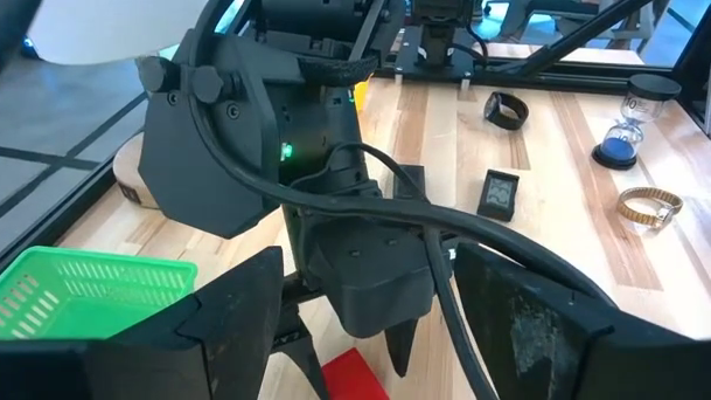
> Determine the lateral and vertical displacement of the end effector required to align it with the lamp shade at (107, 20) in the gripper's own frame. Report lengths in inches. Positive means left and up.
+7.6, +3.2
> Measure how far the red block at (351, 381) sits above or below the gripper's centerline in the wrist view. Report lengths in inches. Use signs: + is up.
-6.5
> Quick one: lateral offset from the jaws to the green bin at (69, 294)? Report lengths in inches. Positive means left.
+9.9
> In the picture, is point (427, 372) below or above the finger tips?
Below.
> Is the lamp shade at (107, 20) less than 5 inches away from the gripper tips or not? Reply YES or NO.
NO.
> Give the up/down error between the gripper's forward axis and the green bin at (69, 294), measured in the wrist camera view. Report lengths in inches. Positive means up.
-5.6
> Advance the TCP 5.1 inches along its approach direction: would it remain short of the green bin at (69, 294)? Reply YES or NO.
YES.
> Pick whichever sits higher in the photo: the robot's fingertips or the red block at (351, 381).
The robot's fingertips.
